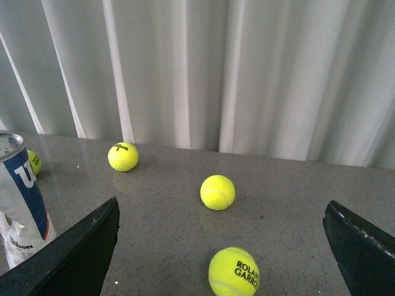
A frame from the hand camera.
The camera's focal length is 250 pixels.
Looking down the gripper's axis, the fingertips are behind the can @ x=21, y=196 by 12 cm.
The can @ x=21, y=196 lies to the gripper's left.
